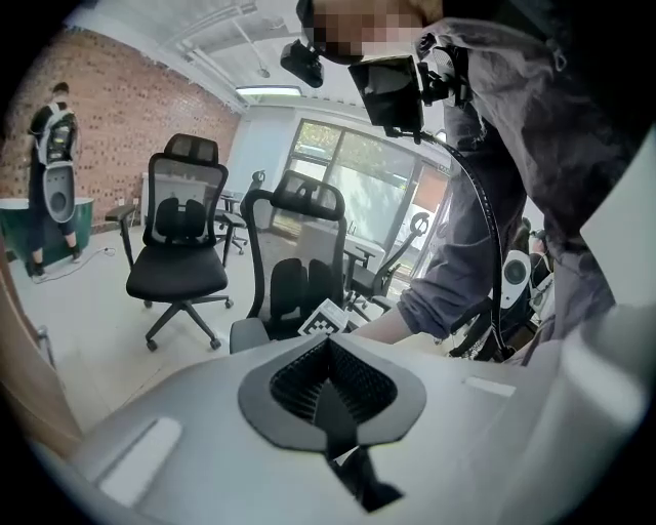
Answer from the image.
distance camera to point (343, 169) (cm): 295
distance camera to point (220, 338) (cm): 83
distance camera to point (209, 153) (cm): 74
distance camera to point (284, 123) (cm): 253
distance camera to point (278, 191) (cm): 56
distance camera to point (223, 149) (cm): 258
